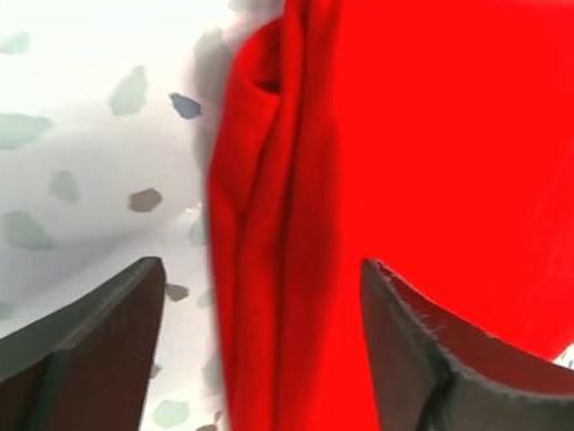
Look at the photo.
Tell me how far it is between the spot at pixel x=71, y=310 and the spot at pixel x=5, y=401. Answer in a sentence. The actual distance between the spot at pixel x=71, y=310 and the spot at pixel x=5, y=401 is close to 38 millimetres.
Tell me how far it is between the spot at pixel x=489, y=252 and the spot at pixel x=495, y=269. Answer in a sentence. The actual distance between the spot at pixel x=489, y=252 and the spot at pixel x=495, y=269 is close to 14 millimetres.
Tell me how far it is between the spot at pixel x=269, y=201 and the spot at pixel x=369, y=70. Answer in a sentence. The actual distance between the spot at pixel x=269, y=201 and the spot at pixel x=369, y=70 is close to 57 millimetres.
Tell me if the spot at pixel x=495, y=269 is beyond 600 millimetres from the camera. No
What depth does the camera see the spot at pixel x=71, y=310 at? Answer in a sentence. From where the picture was taken, the spot at pixel x=71, y=310 is about 103 millimetres away.
For this image, determine the depth of the spot at pixel x=489, y=252. Answer in a sentence. The spot at pixel x=489, y=252 appears at a camera distance of 258 millimetres.
If I'm looking through this camera, how far away is the spot at pixel x=269, y=201? Answer in a sentence. The picture puts the spot at pixel x=269, y=201 at a depth of 164 millimetres.
hey which is further back, the spot at pixel x=369, y=70 or the spot at pixel x=5, y=401
Answer in a sentence. Of the spot at pixel x=369, y=70 and the spot at pixel x=5, y=401, the one with the larger depth is the spot at pixel x=369, y=70.
